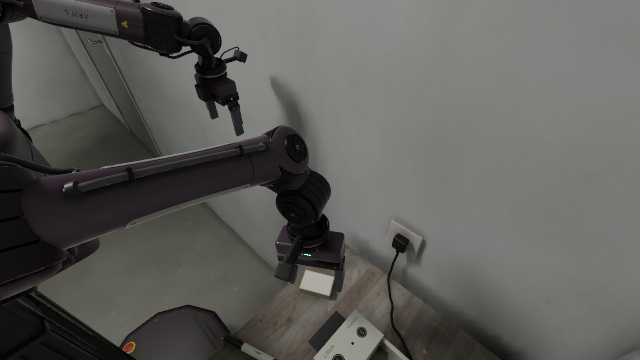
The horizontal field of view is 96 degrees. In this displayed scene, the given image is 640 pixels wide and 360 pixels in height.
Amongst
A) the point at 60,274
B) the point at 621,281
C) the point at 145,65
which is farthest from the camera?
the point at 60,274

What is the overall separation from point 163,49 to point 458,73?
543 millimetres

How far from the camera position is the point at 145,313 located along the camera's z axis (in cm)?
158.0

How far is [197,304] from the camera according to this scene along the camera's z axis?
1.612 m

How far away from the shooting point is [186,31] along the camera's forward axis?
57.3 centimetres

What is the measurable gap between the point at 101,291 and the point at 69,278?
0.849 feet

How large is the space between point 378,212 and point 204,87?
51.5cm

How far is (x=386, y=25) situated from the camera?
47.1 cm

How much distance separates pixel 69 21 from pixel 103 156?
262.1cm

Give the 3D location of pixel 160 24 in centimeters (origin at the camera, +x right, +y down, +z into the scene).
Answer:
(-30.0, -29.3, 53.9)

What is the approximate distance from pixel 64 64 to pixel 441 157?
394.5 cm

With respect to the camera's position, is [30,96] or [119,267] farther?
[30,96]

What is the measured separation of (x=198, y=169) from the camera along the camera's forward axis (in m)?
0.279

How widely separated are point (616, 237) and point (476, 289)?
0.294m

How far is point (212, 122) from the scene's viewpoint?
1234mm

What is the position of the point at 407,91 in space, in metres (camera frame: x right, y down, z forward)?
(0.154, -0.156, 0.505)

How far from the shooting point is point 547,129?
0.387 metres

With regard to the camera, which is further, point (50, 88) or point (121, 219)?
point (50, 88)

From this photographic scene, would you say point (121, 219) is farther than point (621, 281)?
No

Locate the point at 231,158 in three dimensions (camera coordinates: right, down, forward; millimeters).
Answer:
(-95, -23, 308)

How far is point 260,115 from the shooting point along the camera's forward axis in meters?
0.912

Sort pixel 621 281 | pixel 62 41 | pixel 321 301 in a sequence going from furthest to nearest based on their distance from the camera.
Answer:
pixel 62 41 > pixel 321 301 > pixel 621 281

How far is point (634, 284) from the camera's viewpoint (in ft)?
1.337
